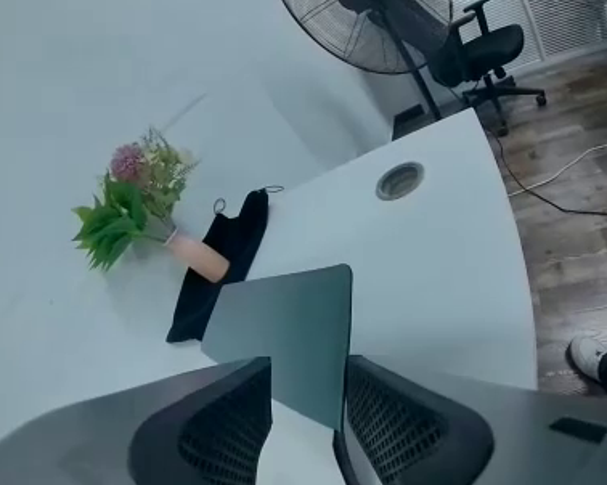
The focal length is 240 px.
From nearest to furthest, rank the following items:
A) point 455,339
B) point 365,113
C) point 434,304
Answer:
1. point 455,339
2. point 434,304
3. point 365,113

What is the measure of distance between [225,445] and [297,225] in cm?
34.2

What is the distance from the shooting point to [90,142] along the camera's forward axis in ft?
1.356

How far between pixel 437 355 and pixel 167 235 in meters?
0.449

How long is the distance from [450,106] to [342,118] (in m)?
0.956

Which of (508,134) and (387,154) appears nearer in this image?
(387,154)

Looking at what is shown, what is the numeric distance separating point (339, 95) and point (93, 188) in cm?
129.8

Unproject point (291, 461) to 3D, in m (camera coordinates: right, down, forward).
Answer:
(-0.010, 0.176, 0.157)

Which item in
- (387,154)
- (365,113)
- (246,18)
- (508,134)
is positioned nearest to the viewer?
(387,154)

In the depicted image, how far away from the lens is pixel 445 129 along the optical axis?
0.277 metres

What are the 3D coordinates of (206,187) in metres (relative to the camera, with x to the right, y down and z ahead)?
(-0.258, -0.147, 0.610)

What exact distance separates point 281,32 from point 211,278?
126.1 cm

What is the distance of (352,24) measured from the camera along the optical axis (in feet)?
2.385

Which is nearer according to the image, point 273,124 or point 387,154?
point 387,154

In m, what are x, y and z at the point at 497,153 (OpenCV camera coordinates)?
(0.973, -0.446, 0.986)

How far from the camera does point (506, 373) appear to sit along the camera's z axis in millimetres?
109

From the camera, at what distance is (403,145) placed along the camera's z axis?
0.319 meters

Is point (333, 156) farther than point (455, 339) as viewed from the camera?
Yes

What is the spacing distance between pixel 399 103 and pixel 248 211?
183.6cm

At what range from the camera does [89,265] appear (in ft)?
1.276

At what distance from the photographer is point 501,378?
0.109 meters

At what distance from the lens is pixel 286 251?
1.204 ft

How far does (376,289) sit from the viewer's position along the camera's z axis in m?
0.215
